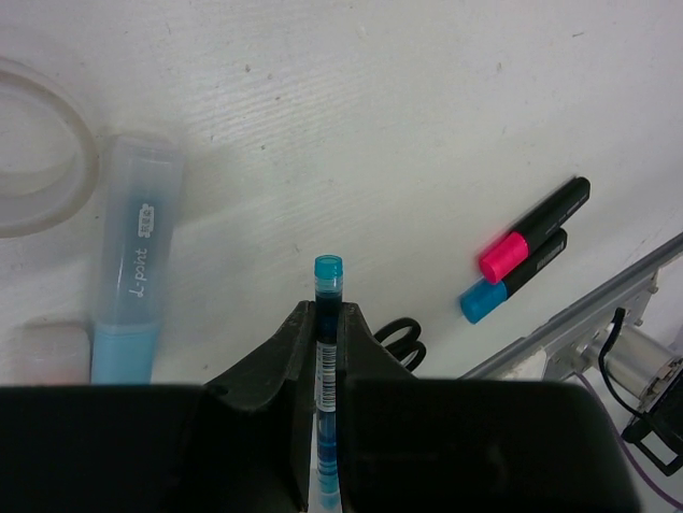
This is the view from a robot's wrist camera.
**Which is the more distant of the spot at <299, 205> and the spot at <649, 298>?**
The spot at <649, 298>.

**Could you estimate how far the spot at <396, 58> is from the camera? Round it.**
Roughly 7 inches.

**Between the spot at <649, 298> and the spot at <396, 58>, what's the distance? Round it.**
Roughly 20 inches.

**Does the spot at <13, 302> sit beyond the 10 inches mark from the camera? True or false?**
False.

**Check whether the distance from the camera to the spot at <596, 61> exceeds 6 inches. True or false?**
True.

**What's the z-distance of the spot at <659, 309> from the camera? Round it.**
Roughly 24 inches.

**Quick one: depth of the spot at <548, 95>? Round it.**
Roughly 10 inches.

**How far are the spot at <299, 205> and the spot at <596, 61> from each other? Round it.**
Roughly 8 inches.

